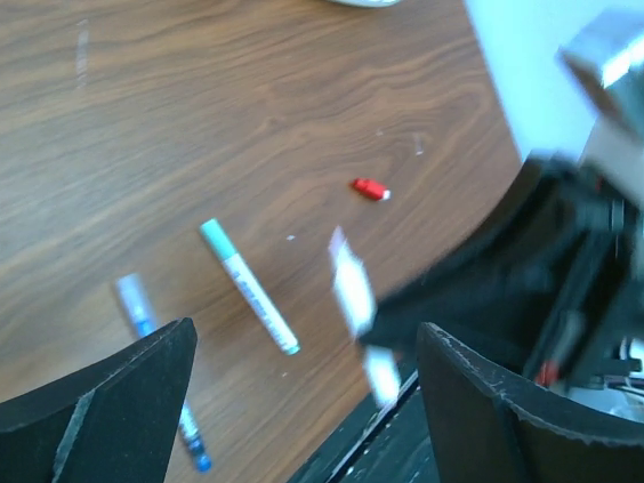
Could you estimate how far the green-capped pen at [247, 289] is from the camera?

0.335m

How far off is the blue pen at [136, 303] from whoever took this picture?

0.284m

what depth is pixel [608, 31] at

0.167m

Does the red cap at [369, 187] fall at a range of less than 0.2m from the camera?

no

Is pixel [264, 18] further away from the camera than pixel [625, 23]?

yes

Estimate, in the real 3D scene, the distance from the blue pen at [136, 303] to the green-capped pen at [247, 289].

0.081m

